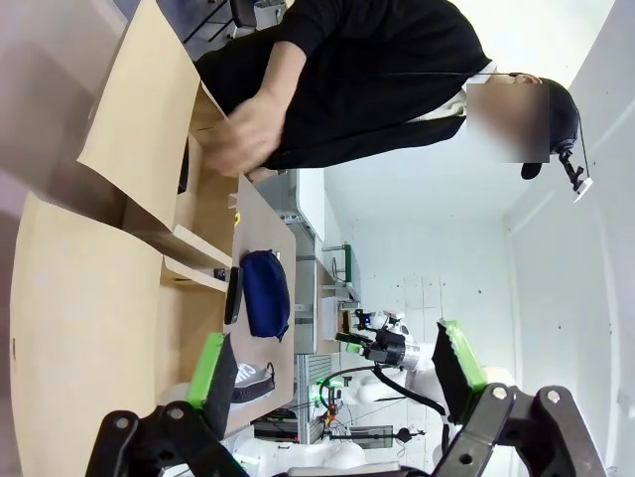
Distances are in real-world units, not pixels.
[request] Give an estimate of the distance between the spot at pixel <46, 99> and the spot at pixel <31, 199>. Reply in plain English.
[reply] The estimated distance from the spot at pixel <31, 199> to the spot at pixel <46, 99> is 175mm.
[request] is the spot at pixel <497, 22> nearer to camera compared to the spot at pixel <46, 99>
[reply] no
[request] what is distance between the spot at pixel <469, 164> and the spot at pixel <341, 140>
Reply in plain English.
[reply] The distance of the spot at pixel <469, 164> from the spot at pixel <341, 140> is about 2176mm.
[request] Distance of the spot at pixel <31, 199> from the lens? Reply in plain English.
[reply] Measured from the camera, the spot at pixel <31, 199> is 206mm away.
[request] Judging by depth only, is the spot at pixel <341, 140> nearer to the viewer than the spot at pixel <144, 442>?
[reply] no
